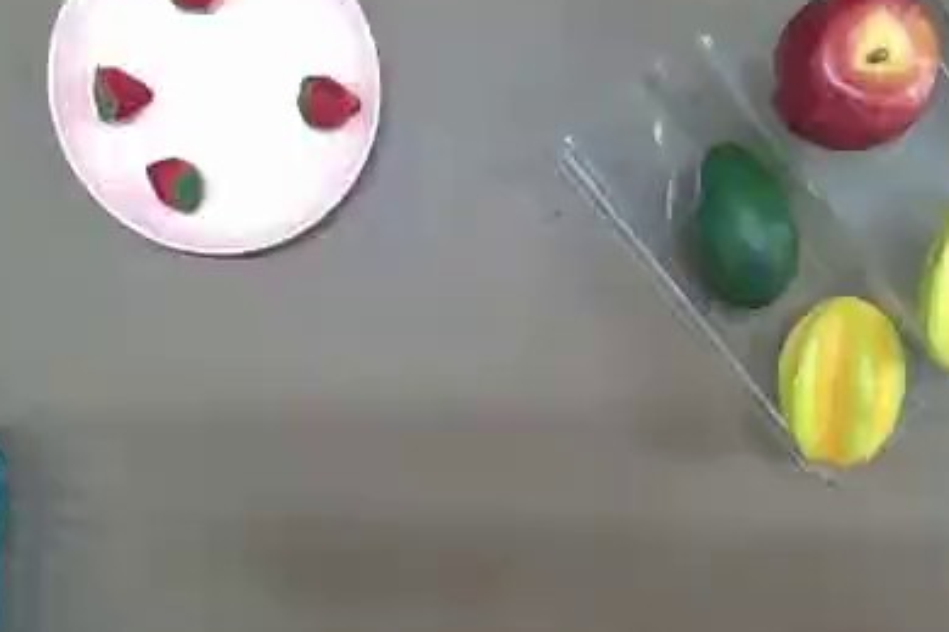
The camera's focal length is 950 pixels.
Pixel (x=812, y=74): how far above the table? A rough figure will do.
15 cm
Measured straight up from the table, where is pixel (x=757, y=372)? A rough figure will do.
0 cm
